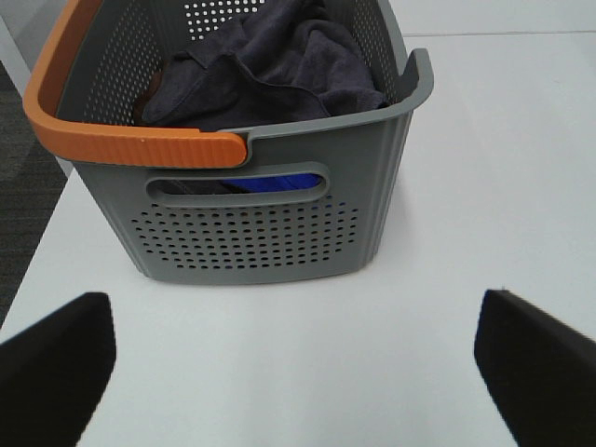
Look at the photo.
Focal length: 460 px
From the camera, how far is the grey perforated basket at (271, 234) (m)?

That's 0.353 meters.

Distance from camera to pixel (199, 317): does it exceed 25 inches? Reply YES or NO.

NO

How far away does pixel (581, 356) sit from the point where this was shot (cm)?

It's roughly 8.5 centimeters from the lens.

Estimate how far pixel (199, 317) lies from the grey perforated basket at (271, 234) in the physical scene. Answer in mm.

Looks like 109 millimeters.

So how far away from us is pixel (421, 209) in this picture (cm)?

Roughly 47.4 centimeters from the viewpoint.

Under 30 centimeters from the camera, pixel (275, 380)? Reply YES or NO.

NO

